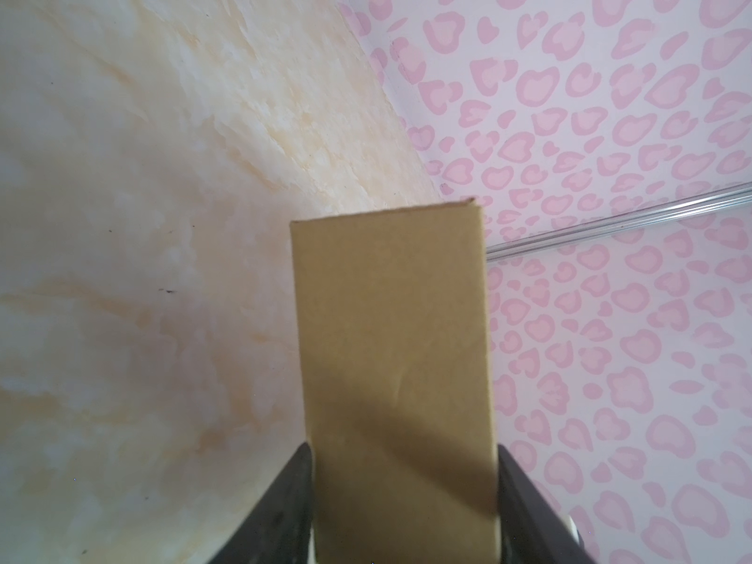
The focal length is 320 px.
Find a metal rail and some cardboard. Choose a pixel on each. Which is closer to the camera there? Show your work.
Metal rail: at (573, 236), depth ≈ 85.0 cm
Cardboard: at (388, 271), depth ≈ 7.8 cm
Comparison: 7.8 < 85.0
Answer: cardboard
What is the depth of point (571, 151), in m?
0.678
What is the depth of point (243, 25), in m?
0.292
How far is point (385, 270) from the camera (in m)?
0.078
